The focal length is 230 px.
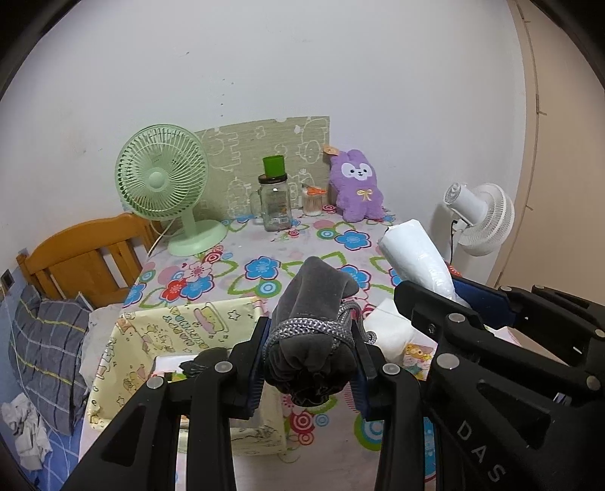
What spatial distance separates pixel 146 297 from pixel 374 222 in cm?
58.4

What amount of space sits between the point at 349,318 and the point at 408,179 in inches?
31.05

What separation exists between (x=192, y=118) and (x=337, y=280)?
0.650m

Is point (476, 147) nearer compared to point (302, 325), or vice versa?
point (302, 325)

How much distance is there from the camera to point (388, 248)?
12.6 cm

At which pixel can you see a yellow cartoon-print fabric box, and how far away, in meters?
[181, 329], 0.250 meters

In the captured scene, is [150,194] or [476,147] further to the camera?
[476,147]

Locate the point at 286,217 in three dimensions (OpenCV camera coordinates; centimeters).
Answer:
(-4.5, -11.4, 56.8)

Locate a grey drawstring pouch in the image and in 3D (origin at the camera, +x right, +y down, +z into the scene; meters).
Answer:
(313, 313), at (0.003, 0.019, 0.087)

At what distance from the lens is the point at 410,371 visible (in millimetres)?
234

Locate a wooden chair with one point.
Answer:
[86,257]

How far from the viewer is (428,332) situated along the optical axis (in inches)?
3.48

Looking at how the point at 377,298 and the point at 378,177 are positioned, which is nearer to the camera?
the point at 377,298

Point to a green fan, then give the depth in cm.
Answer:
(165,189), 38.8 cm

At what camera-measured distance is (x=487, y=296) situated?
8.9 cm

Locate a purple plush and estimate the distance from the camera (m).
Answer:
[357, 189], 0.583 m

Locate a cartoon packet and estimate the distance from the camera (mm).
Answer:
(413, 354), 252 mm

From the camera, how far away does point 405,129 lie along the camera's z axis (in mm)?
620

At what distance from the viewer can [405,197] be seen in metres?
0.767

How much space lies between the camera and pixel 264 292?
1.319ft

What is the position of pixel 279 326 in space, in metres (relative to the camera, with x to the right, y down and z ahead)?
(-0.010, 0.024, 0.085)

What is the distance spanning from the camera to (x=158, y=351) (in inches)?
10.47

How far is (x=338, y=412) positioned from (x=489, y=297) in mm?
212
